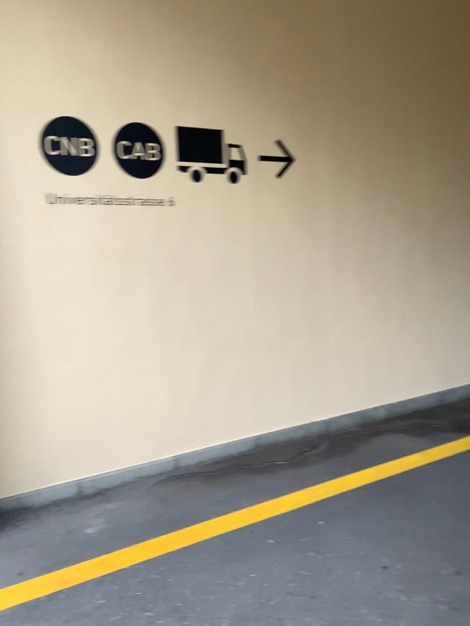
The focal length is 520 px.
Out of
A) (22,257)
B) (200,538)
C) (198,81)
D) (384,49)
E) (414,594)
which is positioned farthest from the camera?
(384,49)

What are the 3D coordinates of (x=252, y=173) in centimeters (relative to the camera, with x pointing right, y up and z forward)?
(12, 90, 351)

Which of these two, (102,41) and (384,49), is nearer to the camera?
(102,41)

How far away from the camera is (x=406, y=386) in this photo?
14.3 feet

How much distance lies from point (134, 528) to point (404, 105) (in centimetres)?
355

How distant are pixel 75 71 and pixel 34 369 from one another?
1.71 meters

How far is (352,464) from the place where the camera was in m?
3.42

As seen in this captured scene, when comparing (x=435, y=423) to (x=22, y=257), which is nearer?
(x=22, y=257)

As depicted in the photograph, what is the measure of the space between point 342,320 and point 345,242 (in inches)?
23.5

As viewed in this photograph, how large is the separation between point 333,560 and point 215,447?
1330mm

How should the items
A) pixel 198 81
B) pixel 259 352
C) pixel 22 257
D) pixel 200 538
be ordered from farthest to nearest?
pixel 259 352 → pixel 198 81 → pixel 22 257 → pixel 200 538

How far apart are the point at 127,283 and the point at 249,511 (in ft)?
4.94

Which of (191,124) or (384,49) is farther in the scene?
(384,49)

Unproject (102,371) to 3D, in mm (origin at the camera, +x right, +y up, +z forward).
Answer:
(-802, -401, 3178)

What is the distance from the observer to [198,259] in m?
3.39

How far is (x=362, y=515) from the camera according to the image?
109 inches

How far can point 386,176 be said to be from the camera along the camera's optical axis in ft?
13.3

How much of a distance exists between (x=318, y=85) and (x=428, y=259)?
1.69 metres

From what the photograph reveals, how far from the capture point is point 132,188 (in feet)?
10.3

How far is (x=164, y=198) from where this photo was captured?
3.25 meters

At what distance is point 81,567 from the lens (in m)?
2.40

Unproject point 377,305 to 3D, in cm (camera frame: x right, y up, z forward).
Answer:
(114, 0, 413)

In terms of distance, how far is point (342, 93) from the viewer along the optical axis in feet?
12.4
